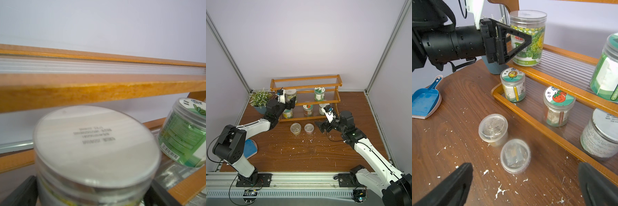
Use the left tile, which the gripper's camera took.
Question: What's the camera's distance to the white-lidded jar at (95, 147)? A rough figure will do. Spell it out.
Answer: Eight centimetres

Question: Per the end effector's camera, does it need to go up or down to point at the white-lidded jar at (95, 147)?
Answer: Up

